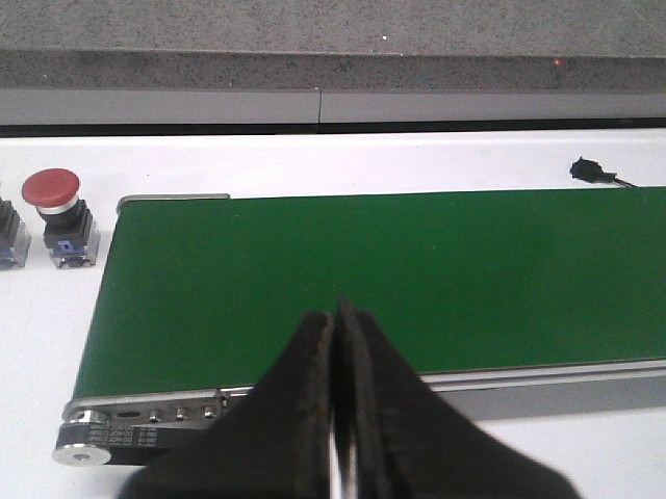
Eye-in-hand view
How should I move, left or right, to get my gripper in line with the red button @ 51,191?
The red button @ 51,191? left.
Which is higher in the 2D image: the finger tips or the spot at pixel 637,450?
The finger tips are higher in the 2D image.
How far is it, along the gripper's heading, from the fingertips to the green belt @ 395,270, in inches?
Around 8.6 inches forward.
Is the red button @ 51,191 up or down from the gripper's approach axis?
You'd move down.
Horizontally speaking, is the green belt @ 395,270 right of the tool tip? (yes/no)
yes
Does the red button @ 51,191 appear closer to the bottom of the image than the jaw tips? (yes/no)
No.
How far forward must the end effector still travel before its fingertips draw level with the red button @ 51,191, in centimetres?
25.5 centimetres ahead.
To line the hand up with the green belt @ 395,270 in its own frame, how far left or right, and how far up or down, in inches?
Shift 1.8 inches right and 3.0 inches down.
